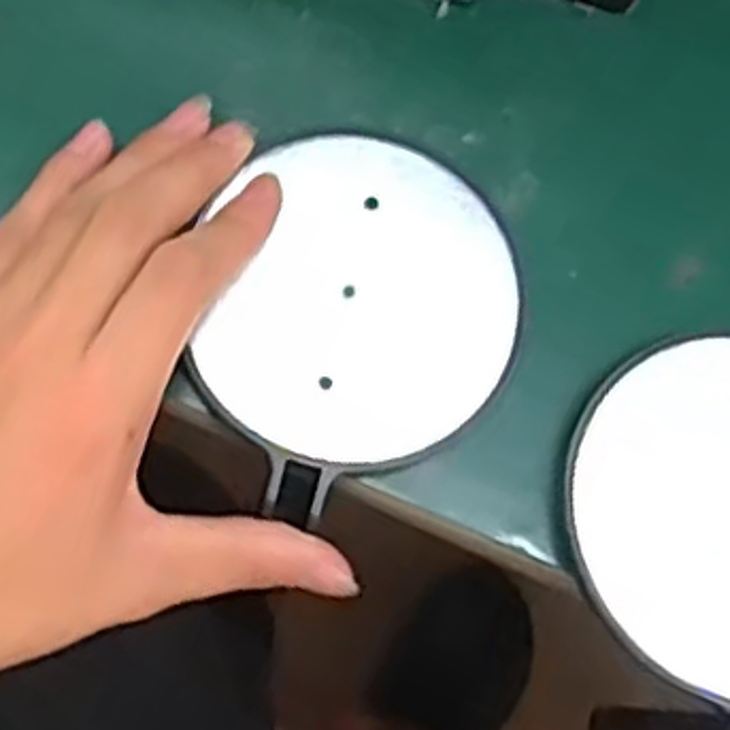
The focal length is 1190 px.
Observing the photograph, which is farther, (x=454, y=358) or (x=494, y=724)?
(x=494, y=724)

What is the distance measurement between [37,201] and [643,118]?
187 millimetres

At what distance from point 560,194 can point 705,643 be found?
130mm

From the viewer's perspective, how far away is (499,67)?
0.371 meters

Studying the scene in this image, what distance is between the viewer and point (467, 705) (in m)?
0.996

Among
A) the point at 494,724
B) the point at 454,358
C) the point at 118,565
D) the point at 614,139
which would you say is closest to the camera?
the point at 118,565

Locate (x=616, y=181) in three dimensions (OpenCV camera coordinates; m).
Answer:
(0.075, -0.056, 0.371)

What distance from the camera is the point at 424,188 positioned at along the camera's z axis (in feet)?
1.149

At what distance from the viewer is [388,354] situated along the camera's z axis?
0.339 m

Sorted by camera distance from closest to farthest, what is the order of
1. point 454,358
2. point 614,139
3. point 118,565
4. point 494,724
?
point 118,565, point 454,358, point 614,139, point 494,724

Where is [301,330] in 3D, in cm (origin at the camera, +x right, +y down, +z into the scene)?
(-1.8, -1.0, 33.7)

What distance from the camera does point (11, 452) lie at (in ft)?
0.940

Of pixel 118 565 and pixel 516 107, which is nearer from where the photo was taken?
pixel 118 565

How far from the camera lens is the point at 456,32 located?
37.1 cm

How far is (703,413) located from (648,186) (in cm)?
7.2

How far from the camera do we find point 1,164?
0.344m

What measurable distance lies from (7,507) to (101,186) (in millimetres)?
90

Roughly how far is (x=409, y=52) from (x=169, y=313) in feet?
0.406

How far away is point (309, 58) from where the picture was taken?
0.363 m

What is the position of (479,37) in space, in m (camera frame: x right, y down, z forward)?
(0.036, -0.102, 0.372)

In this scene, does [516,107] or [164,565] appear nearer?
[164,565]

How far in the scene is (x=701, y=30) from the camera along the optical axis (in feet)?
1.268

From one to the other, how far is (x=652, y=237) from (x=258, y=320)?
122 millimetres
